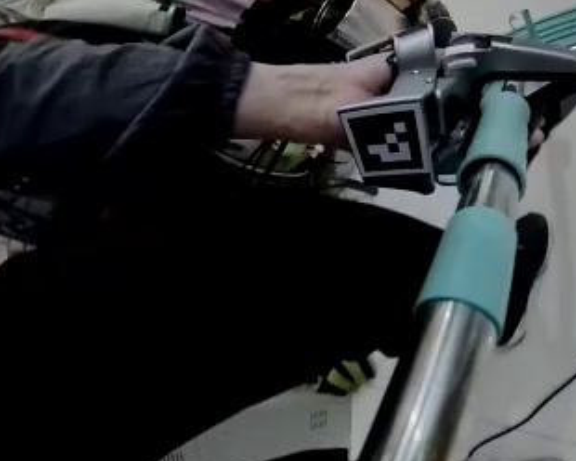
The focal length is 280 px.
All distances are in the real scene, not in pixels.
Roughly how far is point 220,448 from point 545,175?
3.363 ft

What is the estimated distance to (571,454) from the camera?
23.1 cm

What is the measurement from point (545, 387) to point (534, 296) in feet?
0.63

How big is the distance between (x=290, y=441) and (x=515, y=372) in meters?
0.65

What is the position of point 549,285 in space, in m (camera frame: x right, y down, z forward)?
(0.505, 0.076, 0.394)

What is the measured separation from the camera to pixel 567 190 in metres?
0.41

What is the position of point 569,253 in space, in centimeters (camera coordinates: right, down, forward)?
(53.1, 0.6, 37.6)

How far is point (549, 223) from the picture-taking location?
427 mm

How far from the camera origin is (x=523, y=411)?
1.151 feet

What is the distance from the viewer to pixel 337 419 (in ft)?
2.47

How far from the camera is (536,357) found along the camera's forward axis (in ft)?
1.22

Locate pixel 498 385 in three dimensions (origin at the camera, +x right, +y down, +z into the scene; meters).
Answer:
(0.440, 0.312, 0.417)

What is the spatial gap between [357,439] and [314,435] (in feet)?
0.52

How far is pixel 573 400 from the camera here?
276 millimetres

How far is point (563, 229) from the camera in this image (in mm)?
397

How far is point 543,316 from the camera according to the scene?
38.5cm
